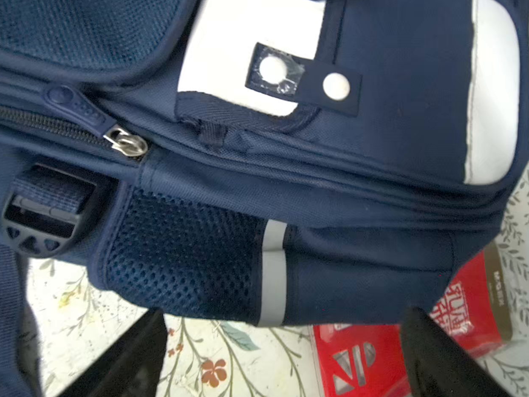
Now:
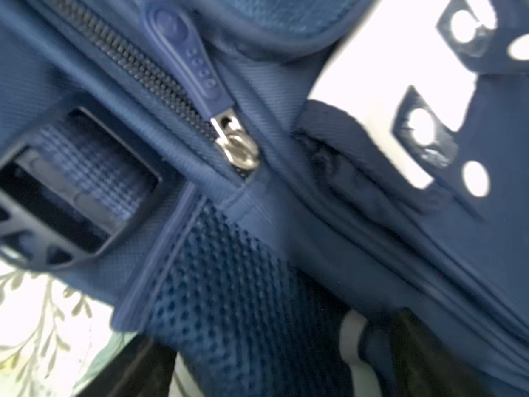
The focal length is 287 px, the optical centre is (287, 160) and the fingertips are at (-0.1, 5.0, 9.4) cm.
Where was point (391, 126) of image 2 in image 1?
[246, 81]
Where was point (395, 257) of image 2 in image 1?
[280, 170]
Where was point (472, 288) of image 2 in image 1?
[354, 170]
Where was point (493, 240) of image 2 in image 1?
[370, 125]
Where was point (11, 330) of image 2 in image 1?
[72, 273]
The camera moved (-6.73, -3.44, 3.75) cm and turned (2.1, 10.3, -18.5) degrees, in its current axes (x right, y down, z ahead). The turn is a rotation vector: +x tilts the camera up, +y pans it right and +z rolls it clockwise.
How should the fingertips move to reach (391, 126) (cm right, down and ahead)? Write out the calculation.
In image 1: (246, 81)
Lens distortion: small
Without the rotation = (246, 81) rotated by (-2.1, -10.3, 18.5) degrees = (220, 72)
Parallax in x = 220 − 391 = -171 px
Pixels from centre = 220 − 287 = -67 px
Depth = (focal length × move right − pixels from centre × move ahead) ÷ parallax = (287 × (-6.73) − (-67) × 3.75) ÷ (-171) = (-1931.51 − (-251.25)) ÷ (-171) = -1680.26 ÷ (-171) = 9.8 cm
Right of the camera = (x − centre x) × depth ÷ focal length = (391 − 287) × 9.8 ÷ 287 = 3.6 cm
Down from the camera = (y − centre y) × depth ÷ focal length = (126 − 160) × 9.8 ÷ 287 = -1.2 cm
Offset = (right, down, depth) − fingertips = (3.6, -1.2, 9.8) − (-0.1, 5.0, 9.4) = (3.7, -6.2, 0.4) cm
Would closing now pinch that exact spot? no
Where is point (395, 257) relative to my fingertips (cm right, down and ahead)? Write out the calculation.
In image 1: (280, 170)
Lens distortion: small
Without the rotation = (280, 170) rotated by (-2.1, -10.3, 18.5) degrees = (224, 170)
Parallax in x = 224 − 395 = -171 px
Pixels from centre = 224 − 287 = -63 px
Depth = (focal length × move right − pixels from centre × move ahead) ÷ parallax = (287 × (-6.73) − (-63) × 3.75) ÷ (-171) = (-1931.51 − (-236.25)) ÷ (-171) = -1695.26 ÷ (-171) = 9.9 cm
Right of the camera ≈ 3.7 cm
Down from the camera ≈ 3.1 cm
Offset = (right, down, depth) − fingertips = (3.7, 3.1, 9.9) − (-0.1, 5.0, 9.4) = (3.8, -1.9, 0.5) cm
Would closing now pinch that exact spot? maybe
